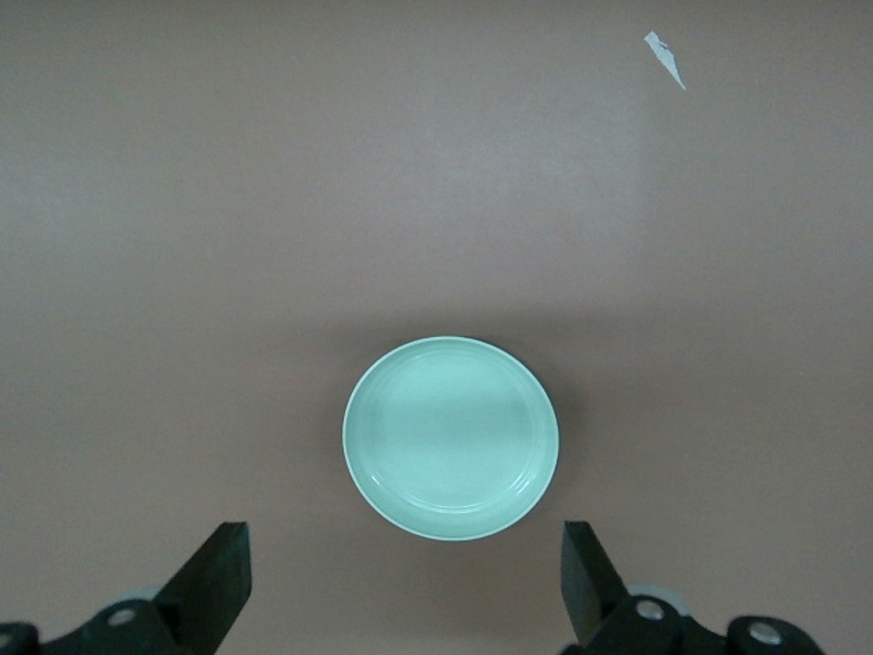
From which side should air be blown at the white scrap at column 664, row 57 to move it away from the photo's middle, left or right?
left
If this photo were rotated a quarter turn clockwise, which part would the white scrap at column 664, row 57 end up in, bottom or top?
bottom
